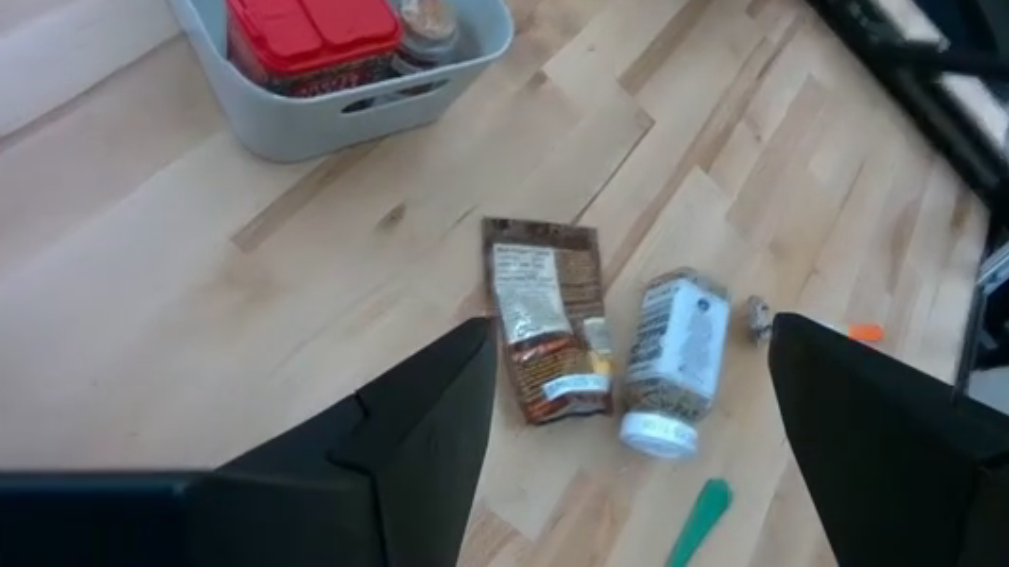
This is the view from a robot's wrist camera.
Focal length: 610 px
Operator: With sorted(objs, key=lambda o: o.x), would the red-lidded box at pixel 314,25 appear before or after a detection at the image's centre column?
Robot: Before.
Operator: If you stood beside the camera facing the same way as the lens, which side is the spice jar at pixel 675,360 on, right or left?
Robot: Right.
Operator: After a quarter turn to the right, which edge would the spice jar be closer to, the bottom or top?
Robot: Bottom.
